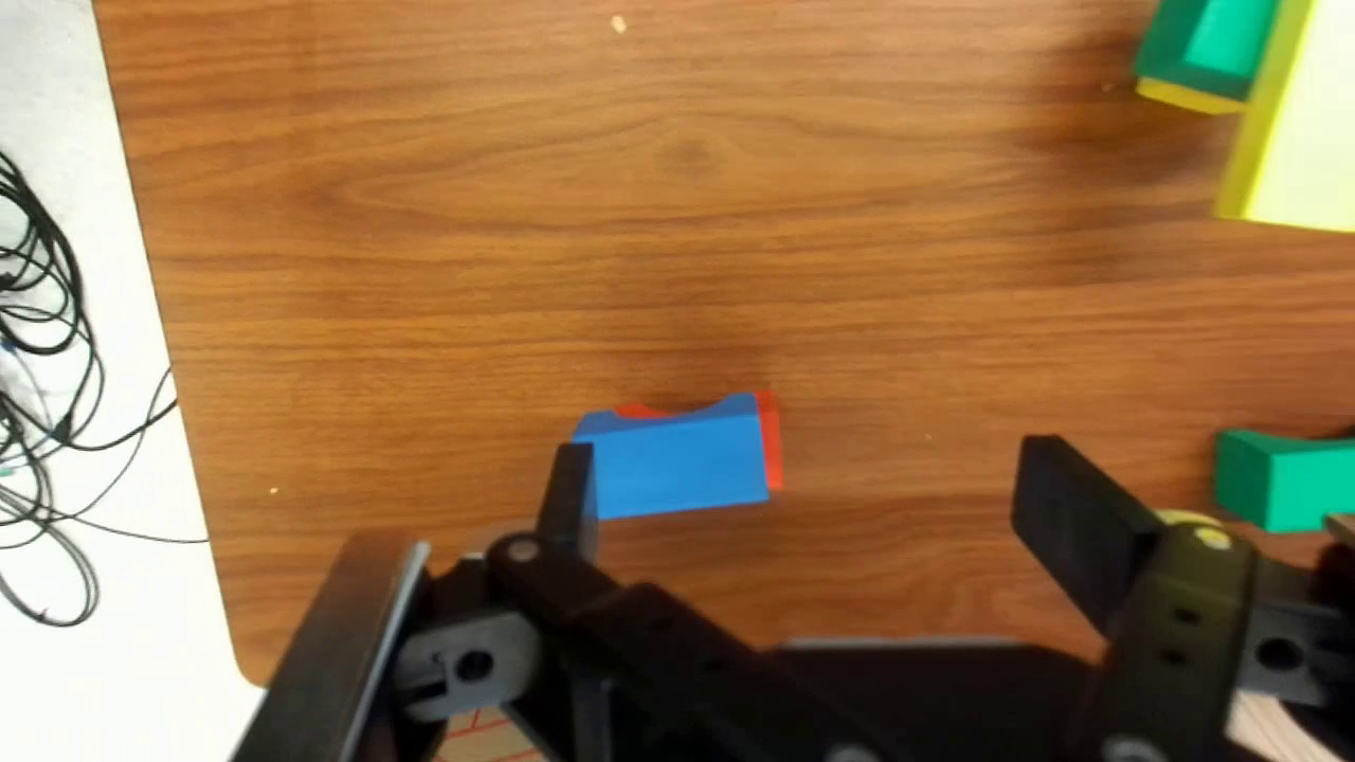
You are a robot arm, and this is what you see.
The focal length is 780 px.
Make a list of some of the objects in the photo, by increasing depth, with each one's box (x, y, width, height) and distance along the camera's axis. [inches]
- yellow block: [1216, 0, 139, 232]; 8.1 in
- green block: [1135, 0, 144, 101]; 8.3 in
- yellow block: [1136, 77, 108, 37]; 9.9 in
- blue block: [573, 394, 198, 126]; 10.2 in
- green block: [1215, 430, 140, 102]; 10.8 in
- black cable: [0, 151, 206, 476]; 44.3 in

